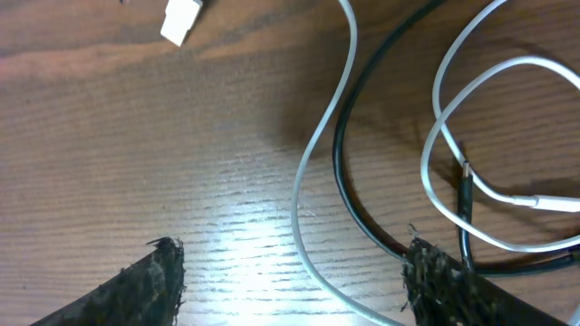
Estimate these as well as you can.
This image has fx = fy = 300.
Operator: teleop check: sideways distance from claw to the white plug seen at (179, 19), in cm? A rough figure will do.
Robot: left 6
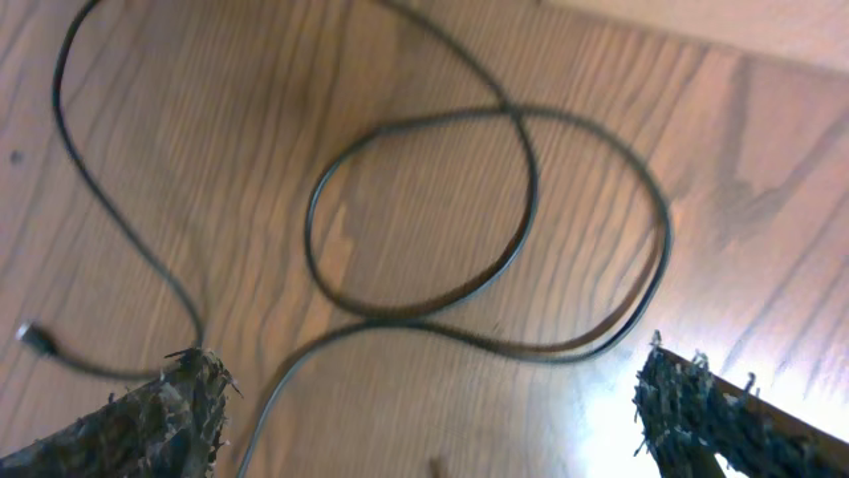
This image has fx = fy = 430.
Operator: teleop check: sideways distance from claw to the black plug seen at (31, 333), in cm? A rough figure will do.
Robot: left 29
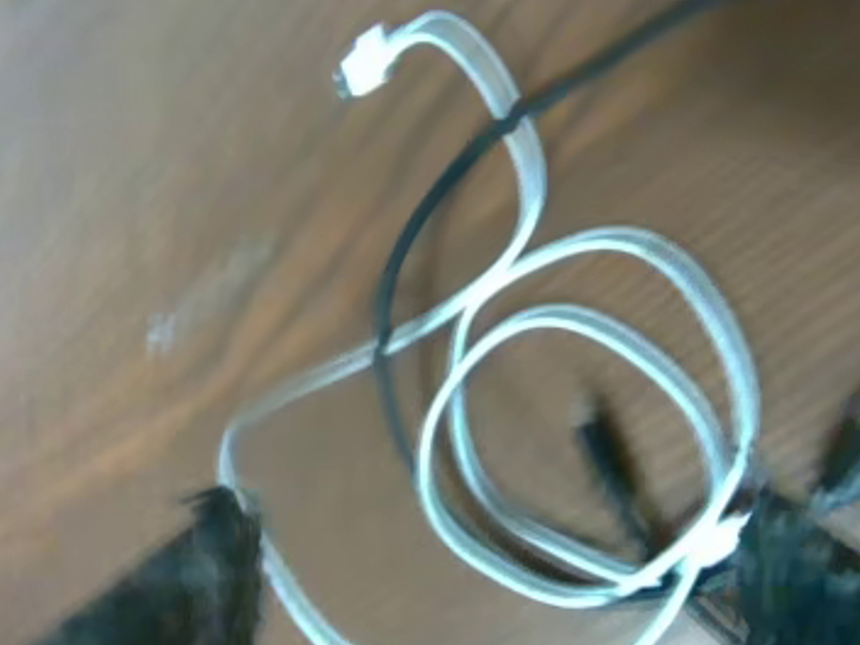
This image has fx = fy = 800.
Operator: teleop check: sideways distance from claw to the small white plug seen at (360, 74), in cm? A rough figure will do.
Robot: left 4
